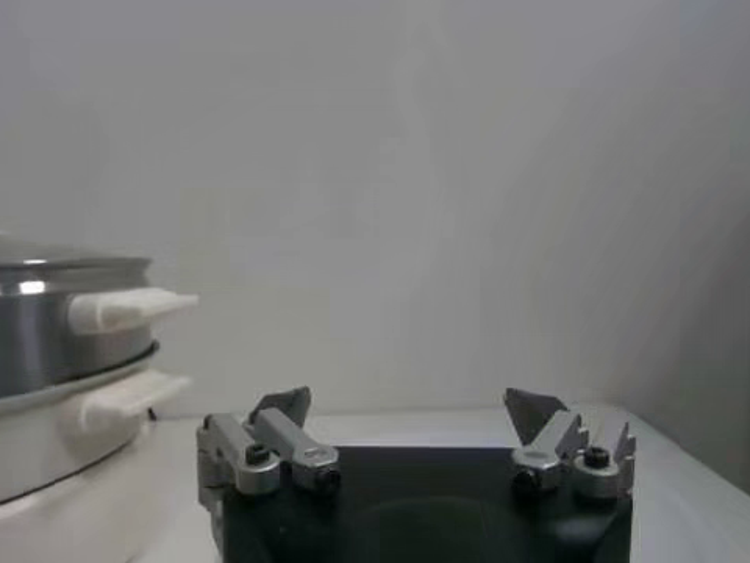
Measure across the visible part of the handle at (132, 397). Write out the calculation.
Actual size ~ 8.4 cm
Endpoints: (64, 424), (187, 377)
Size in the image = sqrt((187 - 64)**2 + (424 - 377)**2) = 132 px
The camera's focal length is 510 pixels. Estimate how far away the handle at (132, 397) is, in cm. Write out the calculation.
Distance from the camera = focal length * actual size / size in the image = 510 * 8.4 / 132 = 32.5 cm
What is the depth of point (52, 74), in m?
0.674
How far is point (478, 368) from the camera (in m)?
0.698
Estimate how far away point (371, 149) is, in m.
0.678
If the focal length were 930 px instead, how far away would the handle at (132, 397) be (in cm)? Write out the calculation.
Distance from the camera = focal length * actual size / size in the image = 930 * 8.4 / 132 = 59.2 cm
